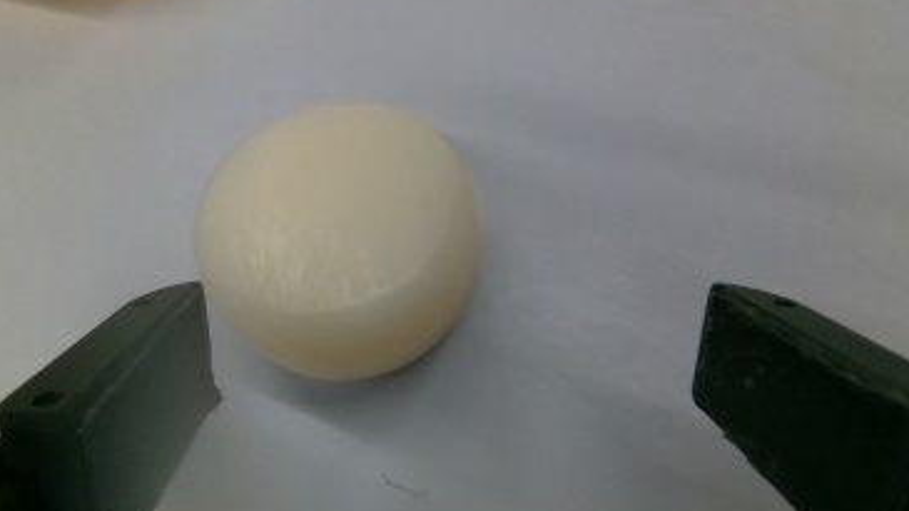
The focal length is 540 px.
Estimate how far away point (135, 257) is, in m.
0.168
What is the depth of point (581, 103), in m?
0.168
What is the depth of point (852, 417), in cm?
6.4
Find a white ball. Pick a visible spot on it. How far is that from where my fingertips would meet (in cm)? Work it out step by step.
Where the fingertips would meet: pixel (445, 300), depth ≈ 11.2 cm
White ball: pixel (339, 233), depth ≈ 11.8 cm
Ahead = object depth - fingertip depth = 11.8 - 11.2 = 0.6 cm
Right of the fingertips ≈ -2.2 cm
Down from the fingertips ≈ -1.4 cm
Total distance = √(ahead² + right² + down²) = √(0.6² + (-2.2)² + (-1.4)²) = 2.7 cm
